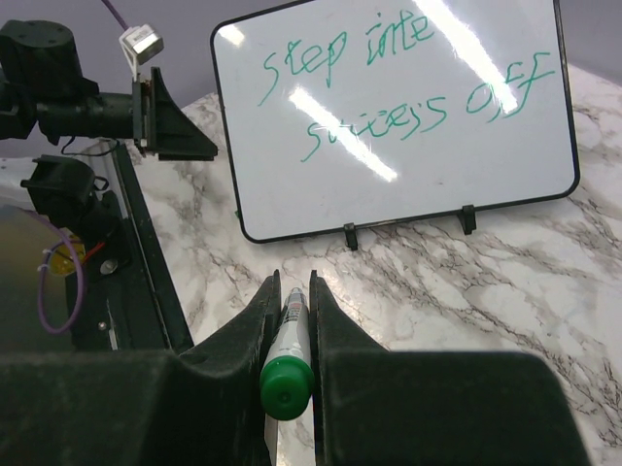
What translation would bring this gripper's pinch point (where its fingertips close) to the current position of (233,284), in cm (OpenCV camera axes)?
(-10.3, 4.9, 37.4)

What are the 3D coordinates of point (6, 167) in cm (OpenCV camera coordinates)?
(-42.1, -9.3, 51.6)

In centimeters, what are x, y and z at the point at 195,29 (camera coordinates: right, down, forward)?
(-23.9, -41.8, 76.8)

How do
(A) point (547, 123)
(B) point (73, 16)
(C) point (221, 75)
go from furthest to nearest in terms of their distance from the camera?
(B) point (73, 16)
(C) point (221, 75)
(A) point (547, 123)

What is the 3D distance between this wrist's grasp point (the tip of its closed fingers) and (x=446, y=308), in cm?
32.7

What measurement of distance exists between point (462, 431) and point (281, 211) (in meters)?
0.496

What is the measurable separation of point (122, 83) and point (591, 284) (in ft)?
2.817

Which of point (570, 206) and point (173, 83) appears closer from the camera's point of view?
point (570, 206)

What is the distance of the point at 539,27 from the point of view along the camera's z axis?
42.5cm

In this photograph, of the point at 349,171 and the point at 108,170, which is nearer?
the point at 349,171

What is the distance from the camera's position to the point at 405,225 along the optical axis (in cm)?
50.7

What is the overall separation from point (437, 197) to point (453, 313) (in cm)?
14.1

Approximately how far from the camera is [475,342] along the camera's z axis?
0.400 metres

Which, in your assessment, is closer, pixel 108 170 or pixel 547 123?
pixel 547 123

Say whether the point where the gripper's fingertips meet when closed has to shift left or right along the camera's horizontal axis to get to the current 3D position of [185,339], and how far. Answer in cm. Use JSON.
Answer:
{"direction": "left", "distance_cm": 16.1}

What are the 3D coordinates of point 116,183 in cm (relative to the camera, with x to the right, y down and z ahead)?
(-38.1, -9.9, 73.2)

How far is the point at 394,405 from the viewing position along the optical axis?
3.1cm

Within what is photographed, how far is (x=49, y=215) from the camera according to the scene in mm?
547

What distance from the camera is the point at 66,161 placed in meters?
0.552

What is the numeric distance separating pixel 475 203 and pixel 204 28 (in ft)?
2.131

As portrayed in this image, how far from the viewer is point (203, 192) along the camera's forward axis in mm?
650

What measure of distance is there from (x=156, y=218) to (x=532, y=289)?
559 mm

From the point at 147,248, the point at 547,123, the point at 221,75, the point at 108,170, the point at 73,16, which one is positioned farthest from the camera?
the point at 108,170

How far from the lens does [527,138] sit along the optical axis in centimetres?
43.9

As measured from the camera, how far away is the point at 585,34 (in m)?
0.574

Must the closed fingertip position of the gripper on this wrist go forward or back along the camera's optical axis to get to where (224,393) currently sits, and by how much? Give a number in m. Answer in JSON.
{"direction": "back", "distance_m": 0.097}

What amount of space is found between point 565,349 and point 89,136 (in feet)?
1.895
